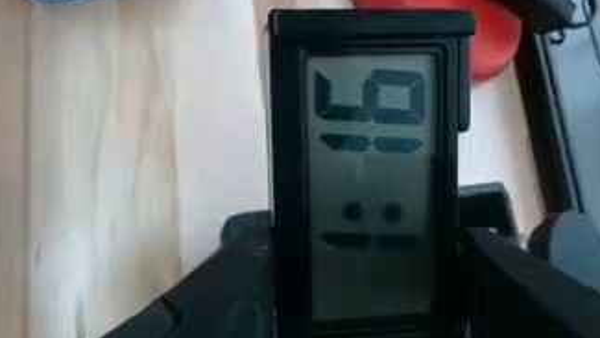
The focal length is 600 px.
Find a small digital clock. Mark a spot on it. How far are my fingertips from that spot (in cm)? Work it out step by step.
Where the fingertips would meet: at (371, 251), depth ≈ 10.9 cm
Small digital clock: at (366, 215), depth ≈ 10.1 cm
Forward = object depth - fingertip depth = 10.1 - 10.9 = -0.8 cm
Right of the fingertips ≈ -0.2 cm
Down from the fingertips ≈ -0.7 cm
Distance = sqrt(forward^2 + right^2 + down^2) = sqrt((-0.8)^2 + (-0.2)^2 + (-0.7)^2) = 1.1 cm
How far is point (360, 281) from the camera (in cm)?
10.2
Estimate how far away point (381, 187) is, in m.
0.100
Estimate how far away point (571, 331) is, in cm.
6.8
